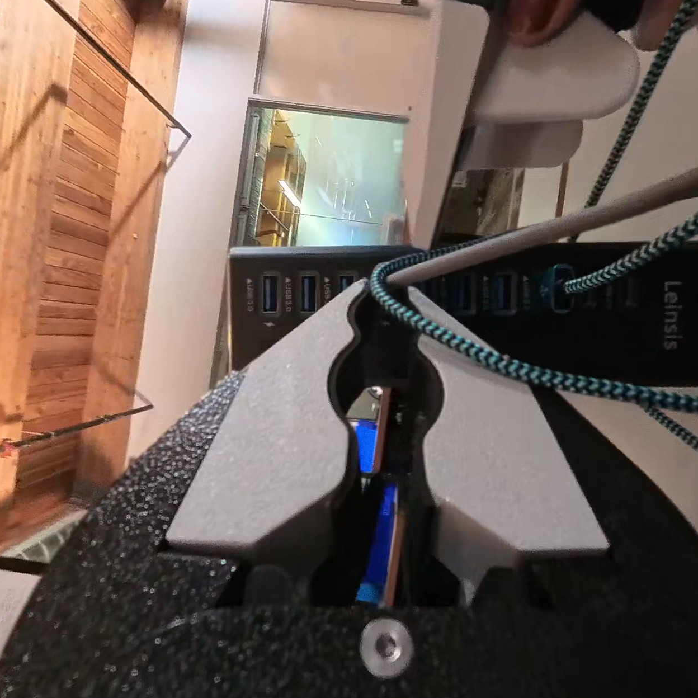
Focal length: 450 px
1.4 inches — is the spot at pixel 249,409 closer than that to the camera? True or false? False
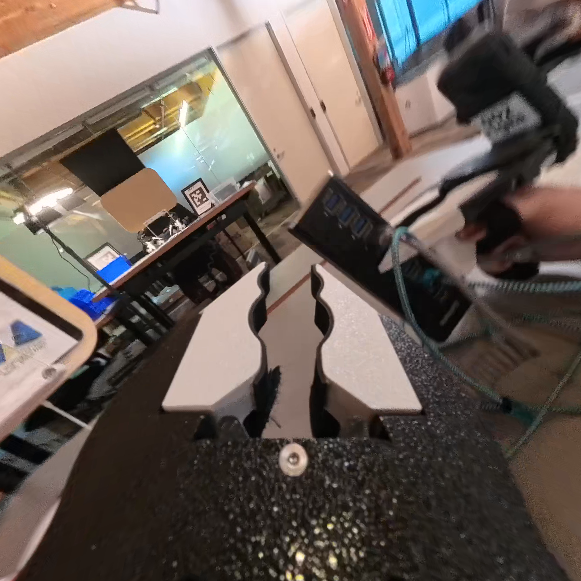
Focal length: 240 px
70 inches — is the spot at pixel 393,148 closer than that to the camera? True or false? False
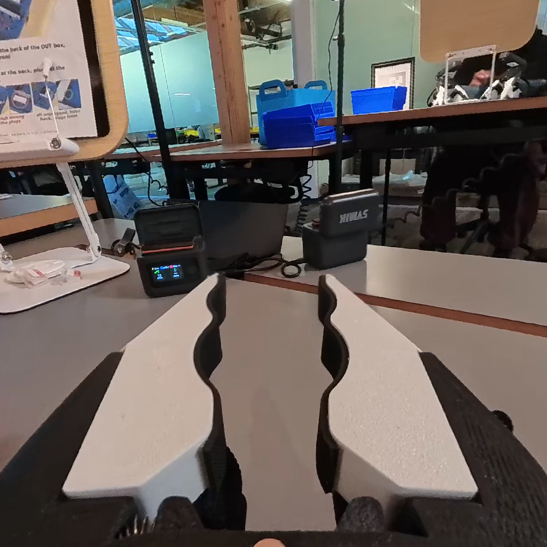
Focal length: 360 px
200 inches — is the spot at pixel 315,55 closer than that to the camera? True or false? True
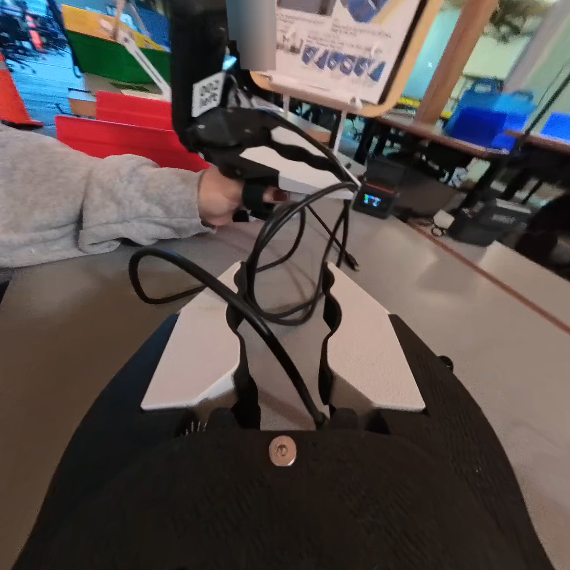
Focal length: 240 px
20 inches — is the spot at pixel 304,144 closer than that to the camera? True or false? True
